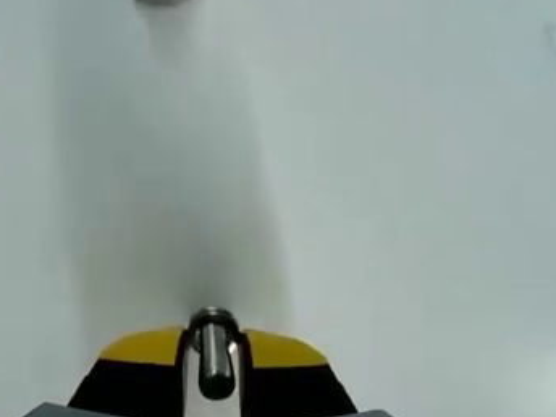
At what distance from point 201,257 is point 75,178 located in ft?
0.21

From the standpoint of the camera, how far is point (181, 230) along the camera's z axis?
13.6cm

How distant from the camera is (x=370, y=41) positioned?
0.16 m

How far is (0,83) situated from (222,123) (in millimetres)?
118

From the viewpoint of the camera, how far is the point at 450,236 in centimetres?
16.3

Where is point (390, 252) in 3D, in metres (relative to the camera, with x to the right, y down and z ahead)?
(0.053, 0.021, 0.154)

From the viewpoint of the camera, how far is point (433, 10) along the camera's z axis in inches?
6.99

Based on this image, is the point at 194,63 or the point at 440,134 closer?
the point at 194,63

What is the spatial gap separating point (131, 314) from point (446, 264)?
152 mm

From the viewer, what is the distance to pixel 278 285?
14.3 cm

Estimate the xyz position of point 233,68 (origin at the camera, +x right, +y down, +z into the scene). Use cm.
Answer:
(-1.9, -6.4, 14.7)

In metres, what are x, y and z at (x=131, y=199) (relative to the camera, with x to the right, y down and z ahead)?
(-0.060, -0.003, 0.133)

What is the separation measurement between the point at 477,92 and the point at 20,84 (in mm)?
256

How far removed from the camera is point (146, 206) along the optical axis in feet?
0.44

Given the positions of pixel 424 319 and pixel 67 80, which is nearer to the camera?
pixel 67 80

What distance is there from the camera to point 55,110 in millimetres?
128

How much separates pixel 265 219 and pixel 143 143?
62mm

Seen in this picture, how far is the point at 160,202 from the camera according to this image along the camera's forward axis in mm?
135

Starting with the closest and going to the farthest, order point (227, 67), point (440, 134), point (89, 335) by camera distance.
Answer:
point (89, 335)
point (227, 67)
point (440, 134)

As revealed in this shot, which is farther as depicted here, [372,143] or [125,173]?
[372,143]

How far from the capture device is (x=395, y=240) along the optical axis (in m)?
0.16

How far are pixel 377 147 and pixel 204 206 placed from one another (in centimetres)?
8.5

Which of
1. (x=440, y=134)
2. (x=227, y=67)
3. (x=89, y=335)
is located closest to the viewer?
(x=89, y=335)
